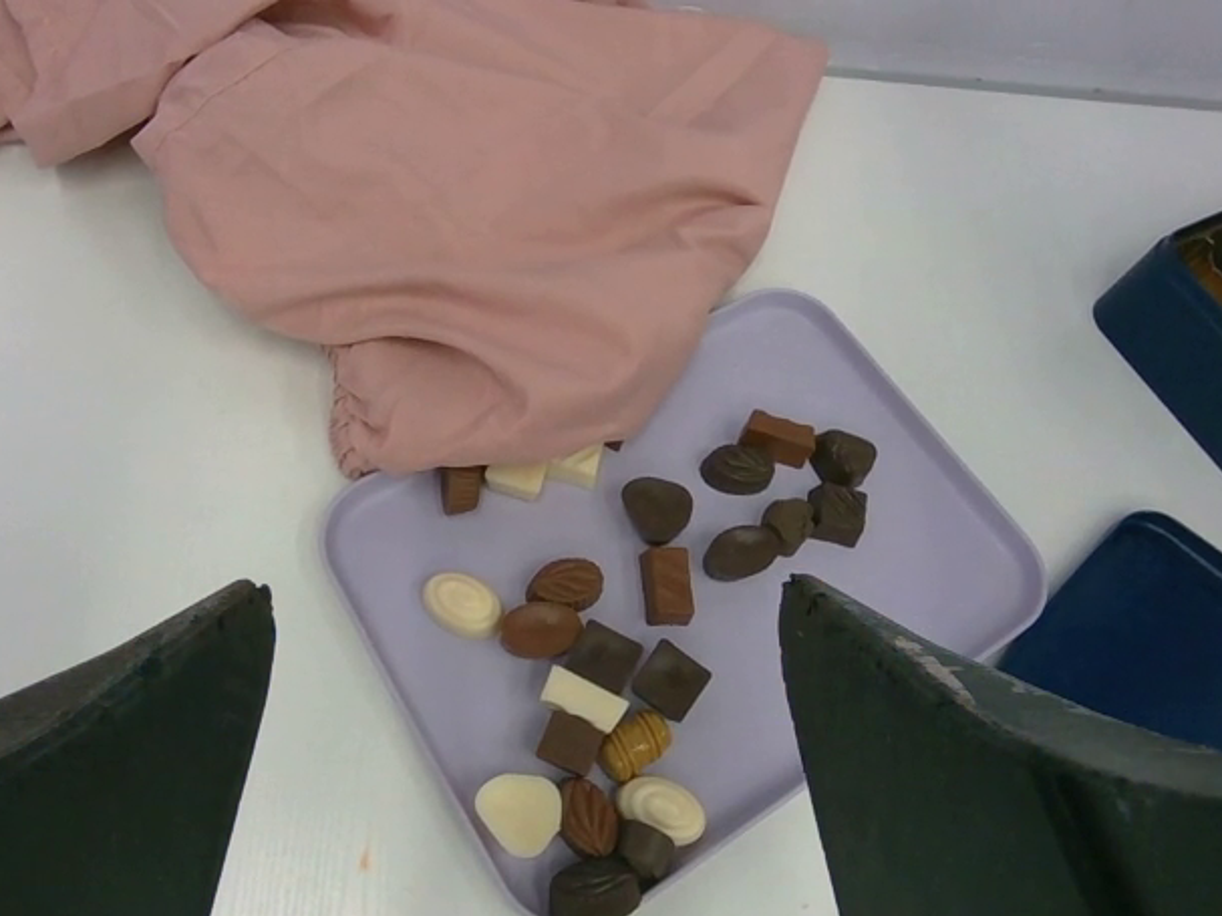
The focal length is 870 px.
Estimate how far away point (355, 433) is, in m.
0.400
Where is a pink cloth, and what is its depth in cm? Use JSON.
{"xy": [470, 176], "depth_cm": 45.4}
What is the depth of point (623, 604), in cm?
40.6
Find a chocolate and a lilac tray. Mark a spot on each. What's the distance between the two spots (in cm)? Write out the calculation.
Chocolate: pixel (655, 498), depth ≈ 40.9 cm
Lilac tray: pixel (945, 568), depth ≈ 43.2 cm
Difference across the image ≈ 15.2 cm
Depth difference = 43.2 − 40.9 = 2.3 cm
Straight-line distance = √(difference across the image² + depth difference²) = √(15.2² + 2.3²) = 15.4 cm
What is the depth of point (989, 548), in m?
0.438
